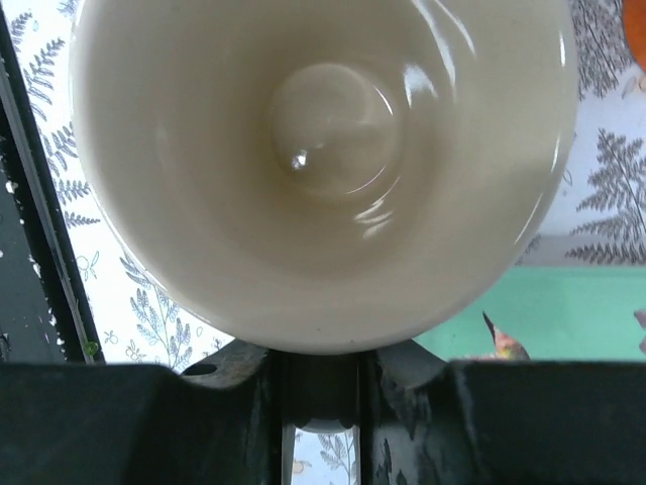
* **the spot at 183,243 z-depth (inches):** 3
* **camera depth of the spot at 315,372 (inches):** 4
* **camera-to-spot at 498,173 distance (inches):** 3
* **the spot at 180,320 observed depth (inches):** 10
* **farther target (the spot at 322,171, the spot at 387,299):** spot at 322,171
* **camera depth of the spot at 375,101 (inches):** 5
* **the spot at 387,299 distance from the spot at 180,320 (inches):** 7
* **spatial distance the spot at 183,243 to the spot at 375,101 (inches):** 3
